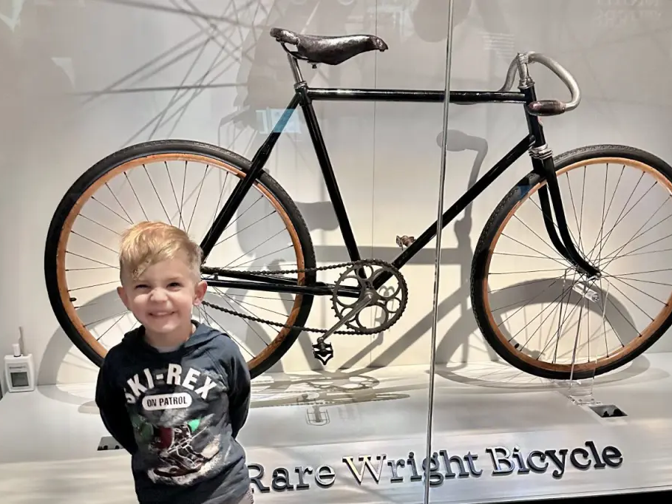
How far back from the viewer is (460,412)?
6.70 feet

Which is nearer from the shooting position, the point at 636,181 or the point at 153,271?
the point at 153,271

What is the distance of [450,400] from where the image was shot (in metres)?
2.11

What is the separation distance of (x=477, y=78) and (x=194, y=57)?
0.89 meters

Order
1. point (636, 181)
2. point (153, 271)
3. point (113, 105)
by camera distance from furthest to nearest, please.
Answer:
point (636, 181)
point (113, 105)
point (153, 271)

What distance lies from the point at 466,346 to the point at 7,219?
5.30 feet

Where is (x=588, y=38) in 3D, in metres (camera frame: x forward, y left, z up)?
(2.07, -0.83, 0.70)

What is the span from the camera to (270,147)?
1.92 metres

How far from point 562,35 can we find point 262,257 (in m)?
1.22

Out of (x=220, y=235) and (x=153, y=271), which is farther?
(x=220, y=235)

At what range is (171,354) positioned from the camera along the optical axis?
3.80 feet

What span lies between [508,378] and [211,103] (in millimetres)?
1387

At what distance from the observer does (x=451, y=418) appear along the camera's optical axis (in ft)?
6.60

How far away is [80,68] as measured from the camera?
6.08 ft

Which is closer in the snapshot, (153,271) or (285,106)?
(153,271)

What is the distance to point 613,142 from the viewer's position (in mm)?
2186

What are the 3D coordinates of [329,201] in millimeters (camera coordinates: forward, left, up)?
(2088, 22, 167)

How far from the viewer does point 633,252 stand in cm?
232

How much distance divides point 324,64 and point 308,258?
1.98 feet

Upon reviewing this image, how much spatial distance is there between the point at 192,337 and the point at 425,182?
1.15 metres

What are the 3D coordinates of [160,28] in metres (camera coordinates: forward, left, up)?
(1.86, 0.52, 0.66)

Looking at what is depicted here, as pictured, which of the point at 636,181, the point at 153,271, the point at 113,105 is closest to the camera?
the point at 153,271

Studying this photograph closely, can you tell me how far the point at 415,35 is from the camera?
1.96 m
